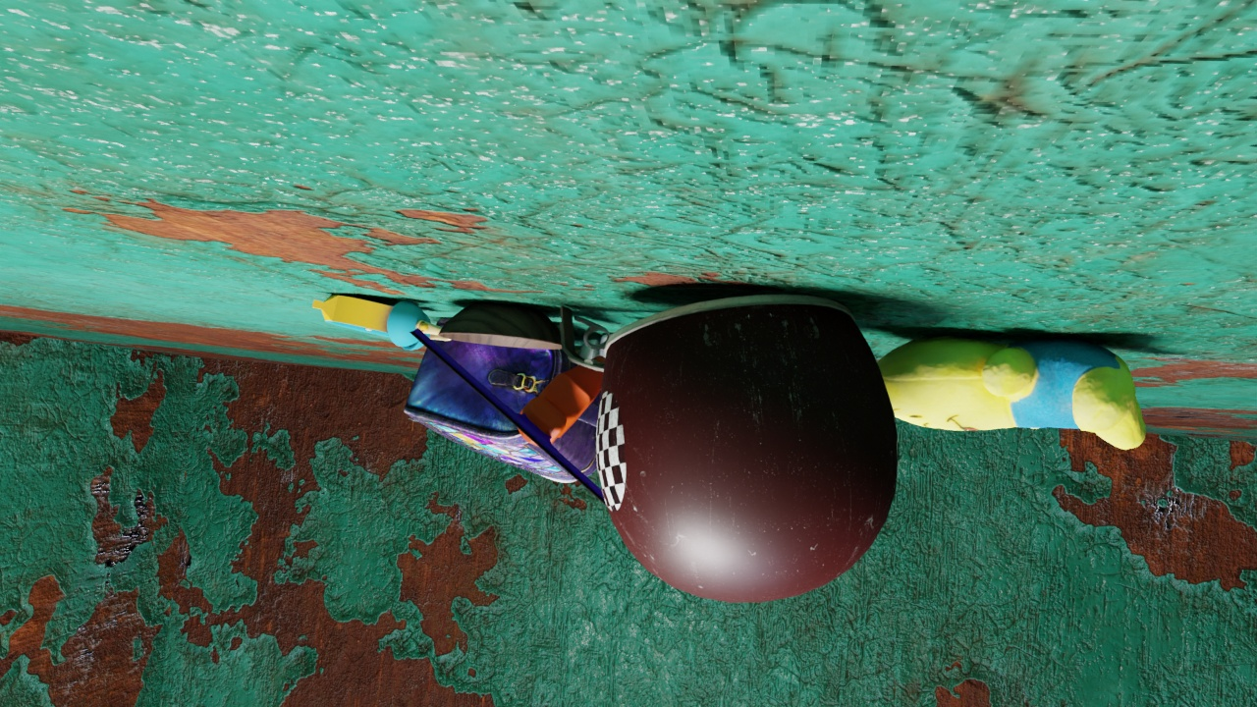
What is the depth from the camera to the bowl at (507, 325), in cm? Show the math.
Opposite edges: (442, 325), (559, 338)
Physical size parallel to the image plane ≈ 11.0 cm
Apparent size = √((559 − 442)² + (338 − 325)²) = 118 px
Focal length ≈ 900 px
Distance from the camera = focal length × physical size ÷ apparent size = 900 × 11.0 ÷ 118 = 83.9 cm
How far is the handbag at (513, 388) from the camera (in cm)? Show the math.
Opposite edges: (407, 398), (596, 468)
Physical size parallel to the image plane ≈ 22.8 cm
Apparent size = √((596 − 407)² + (468 − 398)²) = 202 px
Distance from the camera = focal length × physical size ÷ apparent size = 900 × 22.8 ÷ 202 = 101.6 cm
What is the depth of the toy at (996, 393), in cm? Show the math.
Opposite edges: (881, 372), (1137, 400)
Physical size parallel to the image plane ≈ 21.4 cm
Apparent size = √((1137 − 881)² + (400 − 372)²) = 258 px
Distance from the camera = focal length × physical size ÷ apparent size = 900 × 21.4 ÷ 258 = 74.7 cm
